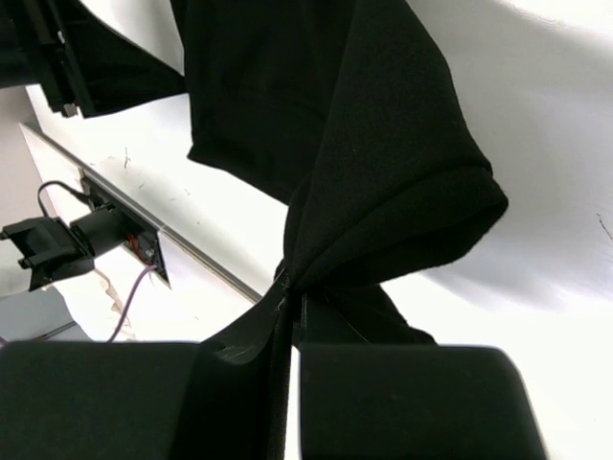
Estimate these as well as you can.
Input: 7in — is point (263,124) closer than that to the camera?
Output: nope
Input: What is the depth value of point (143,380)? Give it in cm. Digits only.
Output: 3.2
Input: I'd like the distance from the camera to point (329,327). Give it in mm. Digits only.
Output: 88
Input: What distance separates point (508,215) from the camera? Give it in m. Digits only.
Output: 0.212
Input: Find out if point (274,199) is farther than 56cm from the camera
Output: nope
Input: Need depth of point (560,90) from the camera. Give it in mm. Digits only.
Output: 170
